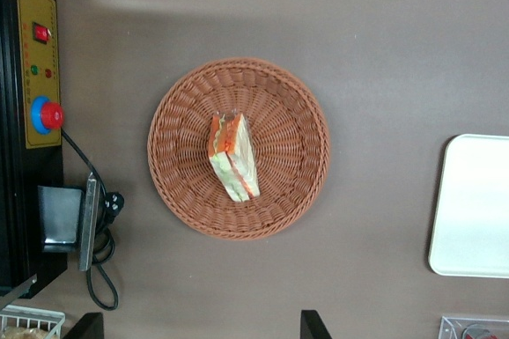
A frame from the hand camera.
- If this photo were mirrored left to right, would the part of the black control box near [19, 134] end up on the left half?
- no
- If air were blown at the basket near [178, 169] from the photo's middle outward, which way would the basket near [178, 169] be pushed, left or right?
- left
